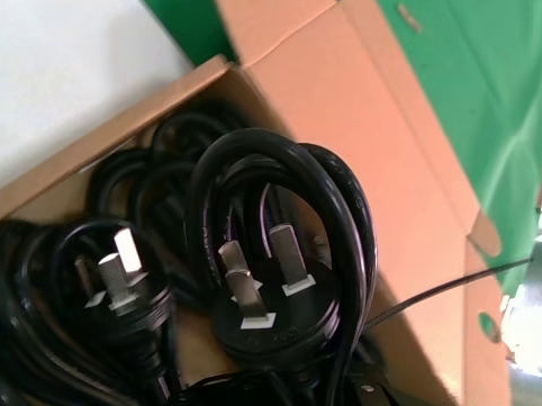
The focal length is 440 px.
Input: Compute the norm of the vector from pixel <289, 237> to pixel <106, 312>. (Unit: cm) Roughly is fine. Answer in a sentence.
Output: Measured point to point, pixel <289, 237> and pixel <106, 312> are 8cm apart.
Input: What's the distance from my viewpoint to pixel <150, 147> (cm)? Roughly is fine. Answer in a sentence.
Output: In this image, the depth of pixel <150, 147> is roughly 20cm.
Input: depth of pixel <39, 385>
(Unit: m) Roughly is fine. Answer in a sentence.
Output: Pixel <39, 385> has a depth from the camera of 0.16m.
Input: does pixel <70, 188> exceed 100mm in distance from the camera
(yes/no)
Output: Yes
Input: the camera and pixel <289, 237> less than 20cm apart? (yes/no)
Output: Yes
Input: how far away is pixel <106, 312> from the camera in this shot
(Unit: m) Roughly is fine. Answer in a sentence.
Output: Seen from the camera, pixel <106, 312> lies at a depth of 0.16m.
